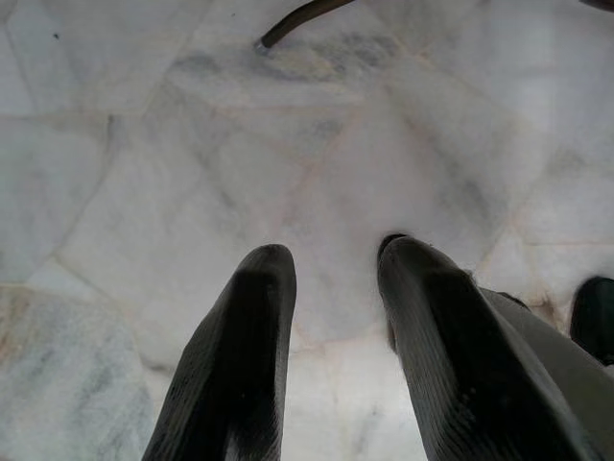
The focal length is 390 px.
In the actual world, the pale tiled floor at (144, 144) is how far from the spot at pixel (295, 88)? Round it. Use a full sentence. The straight-line distance between the pale tiled floor at (144, 144) and the spot at pixel (295, 88) is 29 cm.
In the actual world, the spot at pixel (345, 239) is how far from the spot at pixel (328, 353)? Round it. Use a full sentence. The straight-line distance between the spot at pixel (345, 239) and the spot at pixel (328, 353) is 19 cm.
In the actual world, the spot at pixel (188, 90) is how far from the spot at pixel (373, 239)? Round it. Use a full sentence. The straight-line distance between the spot at pixel (188, 90) and the spot at pixel (373, 239) is 42 cm.
In the actual world, the spot at pixel (408, 104) is how far from the spot at pixel (153, 161)? Round it. Use a full sentence. The straight-line distance between the spot at pixel (408, 104) and the spot at pixel (153, 161) is 45 cm.
